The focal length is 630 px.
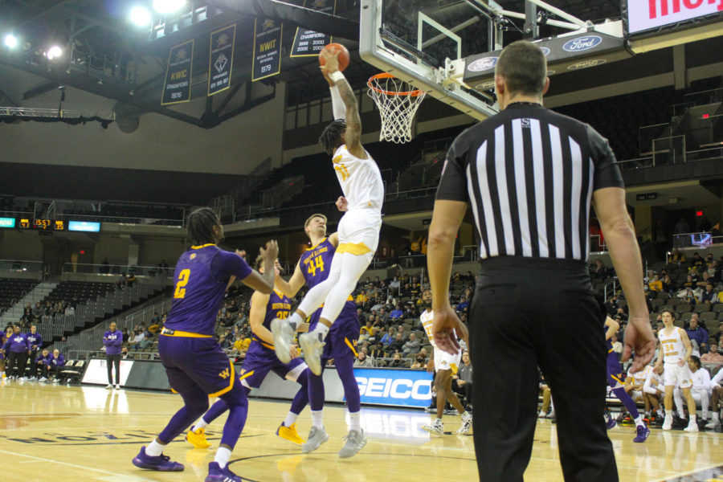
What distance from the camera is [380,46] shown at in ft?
25.5

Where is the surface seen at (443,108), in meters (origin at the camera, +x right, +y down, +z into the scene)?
(3.92, -6.33, 30.25)

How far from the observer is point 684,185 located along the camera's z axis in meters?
21.1

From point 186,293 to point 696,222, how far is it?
25.3 metres

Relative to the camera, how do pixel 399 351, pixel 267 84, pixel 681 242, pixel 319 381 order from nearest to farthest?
pixel 319 381, pixel 399 351, pixel 681 242, pixel 267 84

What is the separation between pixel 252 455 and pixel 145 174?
105 ft

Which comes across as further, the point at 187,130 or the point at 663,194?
the point at 187,130

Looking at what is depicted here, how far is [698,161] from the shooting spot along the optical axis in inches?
774

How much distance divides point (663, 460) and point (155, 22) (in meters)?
22.4

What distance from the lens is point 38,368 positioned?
71.9 ft

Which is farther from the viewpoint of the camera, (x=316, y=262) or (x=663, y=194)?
(x=663, y=194)

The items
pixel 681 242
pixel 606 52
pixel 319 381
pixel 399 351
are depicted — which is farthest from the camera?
pixel 681 242

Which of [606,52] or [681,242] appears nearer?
[606,52]

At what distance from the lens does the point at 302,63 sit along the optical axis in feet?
90.5

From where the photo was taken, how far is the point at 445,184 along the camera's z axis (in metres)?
2.40

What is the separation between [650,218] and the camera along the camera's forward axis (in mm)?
25766

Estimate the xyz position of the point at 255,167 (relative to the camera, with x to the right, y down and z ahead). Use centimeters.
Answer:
(-586, -408, 3522)

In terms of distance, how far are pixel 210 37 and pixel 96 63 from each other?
655 cm

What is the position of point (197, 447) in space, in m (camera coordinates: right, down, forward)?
(-1.53, 1.91, 5.89)

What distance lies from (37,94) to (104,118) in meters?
5.87

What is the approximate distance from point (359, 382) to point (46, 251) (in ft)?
94.2

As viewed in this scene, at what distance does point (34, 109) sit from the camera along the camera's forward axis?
96.2ft

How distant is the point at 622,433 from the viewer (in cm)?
951
